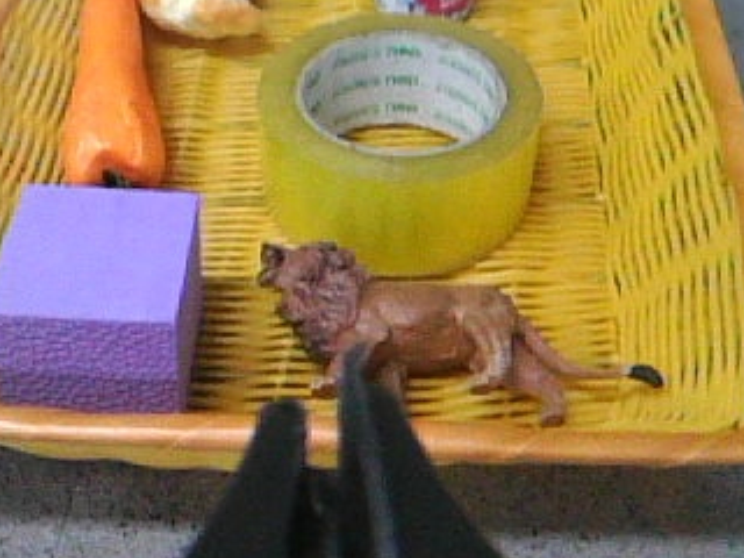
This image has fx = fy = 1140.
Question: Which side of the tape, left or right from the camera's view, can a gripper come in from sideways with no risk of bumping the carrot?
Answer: Right.

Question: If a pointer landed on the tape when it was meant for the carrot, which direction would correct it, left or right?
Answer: Left.

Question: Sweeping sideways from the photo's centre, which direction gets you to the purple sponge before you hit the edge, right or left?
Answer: Left.

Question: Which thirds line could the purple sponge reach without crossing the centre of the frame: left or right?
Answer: Left.

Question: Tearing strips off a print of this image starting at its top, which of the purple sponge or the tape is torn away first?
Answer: The tape.

